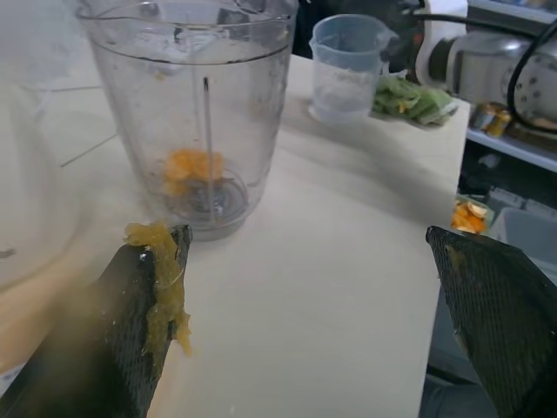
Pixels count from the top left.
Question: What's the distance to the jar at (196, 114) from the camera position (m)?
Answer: Somewhere near 0.191 m.

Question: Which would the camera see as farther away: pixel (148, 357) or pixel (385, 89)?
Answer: Pixel (385, 89) lies farther out.

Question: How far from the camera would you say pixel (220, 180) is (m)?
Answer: Estimated at 0.241 m.

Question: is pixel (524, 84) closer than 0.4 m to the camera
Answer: Yes.

